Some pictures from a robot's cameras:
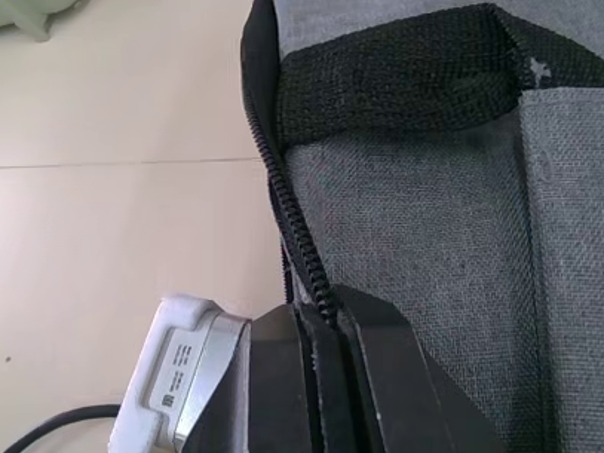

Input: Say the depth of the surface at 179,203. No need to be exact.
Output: roughly 12 in
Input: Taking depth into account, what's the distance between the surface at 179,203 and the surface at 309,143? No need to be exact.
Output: roughly 7 in
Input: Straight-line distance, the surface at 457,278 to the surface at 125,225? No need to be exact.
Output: roughly 9 in
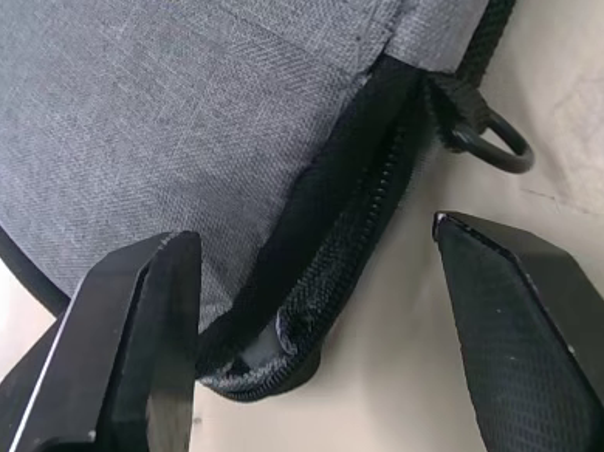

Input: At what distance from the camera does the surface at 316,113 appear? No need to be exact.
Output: roughly 4 in
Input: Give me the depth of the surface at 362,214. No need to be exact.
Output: roughly 4 in
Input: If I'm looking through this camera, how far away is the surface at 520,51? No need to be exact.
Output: roughly 4 in
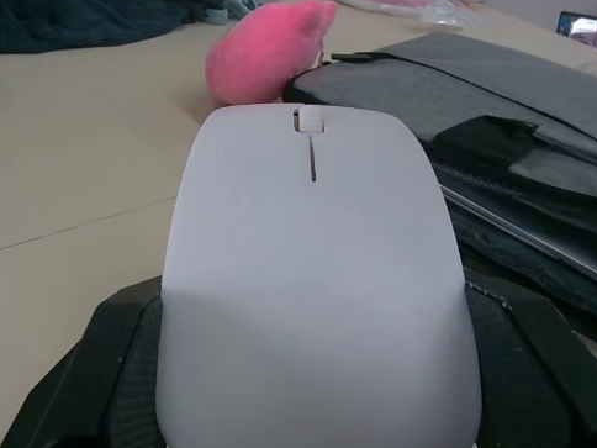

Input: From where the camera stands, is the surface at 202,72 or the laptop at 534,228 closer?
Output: the laptop at 534,228
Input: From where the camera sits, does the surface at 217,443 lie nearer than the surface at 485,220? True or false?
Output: true
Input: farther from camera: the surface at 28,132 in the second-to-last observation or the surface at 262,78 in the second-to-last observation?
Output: the surface at 28,132 in the second-to-last observation
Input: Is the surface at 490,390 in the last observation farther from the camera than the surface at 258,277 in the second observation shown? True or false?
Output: false
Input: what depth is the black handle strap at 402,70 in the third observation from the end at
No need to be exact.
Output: roughly 5 in
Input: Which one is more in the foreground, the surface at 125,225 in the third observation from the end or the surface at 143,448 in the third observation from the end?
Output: the surface at 143,448 in the third observation from the end
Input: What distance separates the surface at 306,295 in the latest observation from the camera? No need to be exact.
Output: roughly 3 in
